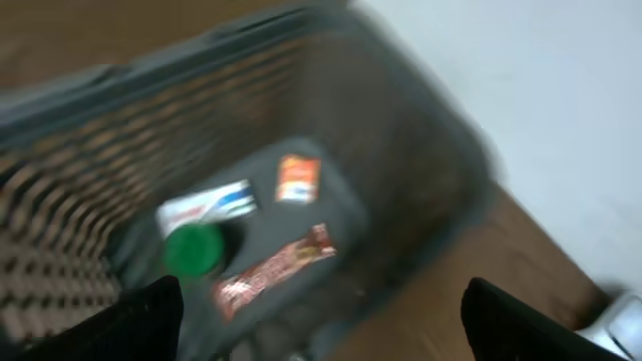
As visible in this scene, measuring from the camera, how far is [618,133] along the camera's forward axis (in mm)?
456

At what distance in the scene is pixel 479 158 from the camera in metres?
0.33

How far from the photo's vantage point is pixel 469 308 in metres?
0.09

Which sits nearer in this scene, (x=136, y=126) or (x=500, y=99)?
(x=136, y=126)

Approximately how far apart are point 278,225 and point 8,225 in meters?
0.31

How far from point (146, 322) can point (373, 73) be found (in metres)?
0.36

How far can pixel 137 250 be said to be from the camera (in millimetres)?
457

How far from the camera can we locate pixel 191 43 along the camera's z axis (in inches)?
12.33

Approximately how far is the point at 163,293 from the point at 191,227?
34.0 cm

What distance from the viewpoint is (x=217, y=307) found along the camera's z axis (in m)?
0.45

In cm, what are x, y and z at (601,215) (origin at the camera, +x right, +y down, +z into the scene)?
(45.1, 5.5, 52.4)

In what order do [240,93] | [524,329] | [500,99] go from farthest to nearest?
[500,99] → [240,93] → [524,329]

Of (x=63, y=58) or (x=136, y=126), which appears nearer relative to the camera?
(x=136, y=126)

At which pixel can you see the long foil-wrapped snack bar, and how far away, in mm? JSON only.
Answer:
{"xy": [273, 268], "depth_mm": 477}

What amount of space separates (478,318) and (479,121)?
1.997ft

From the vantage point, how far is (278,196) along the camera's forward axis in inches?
20.82

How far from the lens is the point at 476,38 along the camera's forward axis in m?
0.54

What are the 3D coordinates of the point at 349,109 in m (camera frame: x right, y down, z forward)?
(0.035, -0.099, 0.450)

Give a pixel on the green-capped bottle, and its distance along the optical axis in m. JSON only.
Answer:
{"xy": [194, 250], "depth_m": 0.392}
